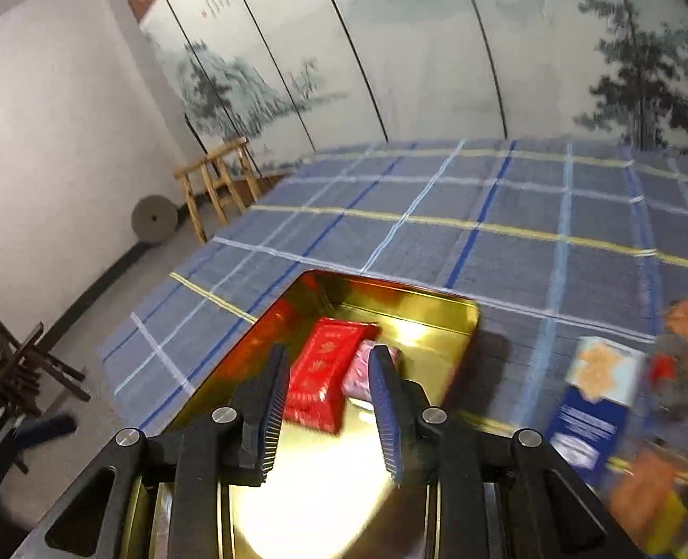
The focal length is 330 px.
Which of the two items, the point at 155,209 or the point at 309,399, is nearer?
the point at 309,399

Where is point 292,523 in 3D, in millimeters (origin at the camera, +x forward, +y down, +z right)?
(182, 175, -34)

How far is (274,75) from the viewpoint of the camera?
4.384 ft

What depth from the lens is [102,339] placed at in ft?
6.033

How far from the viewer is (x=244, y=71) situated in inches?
54.63

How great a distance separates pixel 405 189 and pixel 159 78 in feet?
10.468

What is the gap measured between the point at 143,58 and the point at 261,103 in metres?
1.994

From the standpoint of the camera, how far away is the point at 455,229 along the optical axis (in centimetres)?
37.0

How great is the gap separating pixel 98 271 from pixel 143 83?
6.162 ft

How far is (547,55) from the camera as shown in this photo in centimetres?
64.9

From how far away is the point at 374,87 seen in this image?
3.604 feet

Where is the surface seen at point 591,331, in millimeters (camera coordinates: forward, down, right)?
(207, 44, 203)

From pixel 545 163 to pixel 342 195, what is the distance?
34.5cm

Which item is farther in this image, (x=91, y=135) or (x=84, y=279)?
(x=84, y=279)

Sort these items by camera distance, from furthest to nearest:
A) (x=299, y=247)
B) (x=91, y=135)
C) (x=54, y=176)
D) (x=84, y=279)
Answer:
1. (x=84, y=279)
2. (x=91, y=135)
3. (x=54, y=176)
4. (x=299, y=247)

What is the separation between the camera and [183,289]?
0.489 meters

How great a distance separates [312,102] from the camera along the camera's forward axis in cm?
134.6

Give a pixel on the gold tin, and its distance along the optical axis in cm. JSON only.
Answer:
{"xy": [451, 318], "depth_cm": 25.0}
